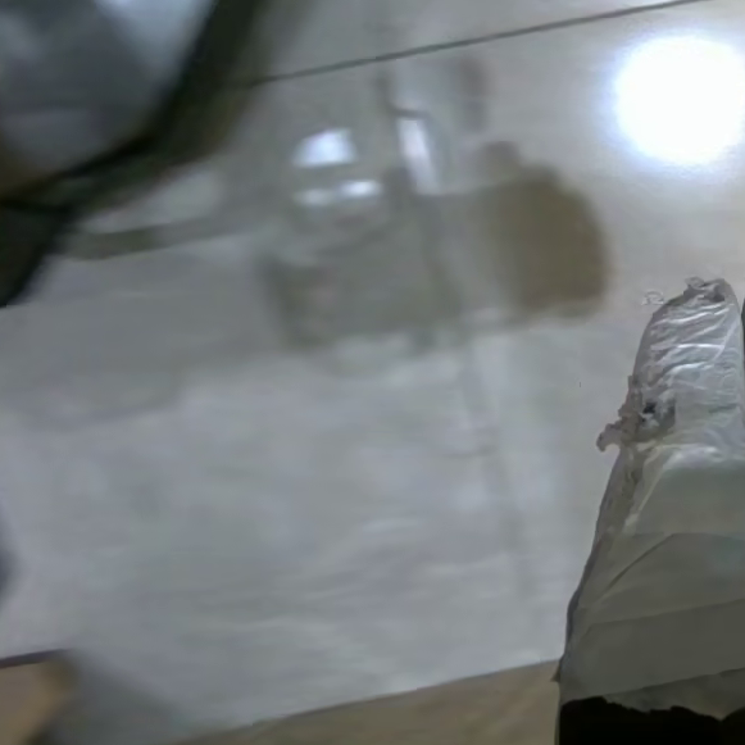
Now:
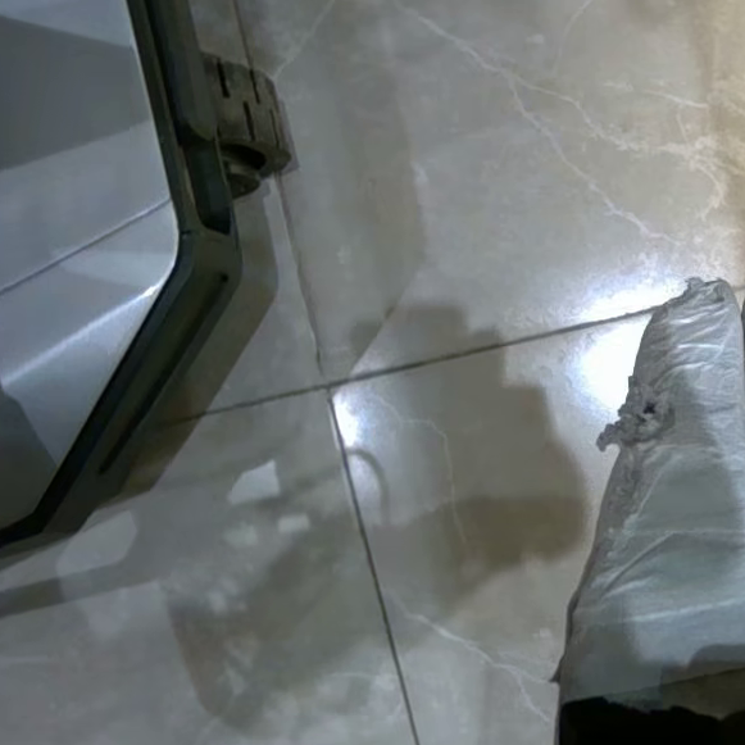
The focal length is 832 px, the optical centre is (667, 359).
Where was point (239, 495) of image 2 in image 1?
[311, 160]
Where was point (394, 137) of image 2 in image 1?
out of view
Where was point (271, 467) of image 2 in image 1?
[339, 134]
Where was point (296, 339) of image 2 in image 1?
[355, 7]
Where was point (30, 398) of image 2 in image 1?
[137, 16]
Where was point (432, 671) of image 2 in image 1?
[487, 329]
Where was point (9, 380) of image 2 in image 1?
out of view
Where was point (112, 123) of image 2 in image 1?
out of view
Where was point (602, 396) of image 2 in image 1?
[648, 85]
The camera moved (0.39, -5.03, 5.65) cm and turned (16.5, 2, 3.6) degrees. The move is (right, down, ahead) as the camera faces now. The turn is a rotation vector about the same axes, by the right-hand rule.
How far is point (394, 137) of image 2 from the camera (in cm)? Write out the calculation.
In image 1: out of view, so can't triangulate
Depth ≈ 62.9 cm
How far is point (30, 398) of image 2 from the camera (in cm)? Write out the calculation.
In image 1: (137, 16)
Lens distortion: too large to triangulate
Depth ≈ 37.6 cm
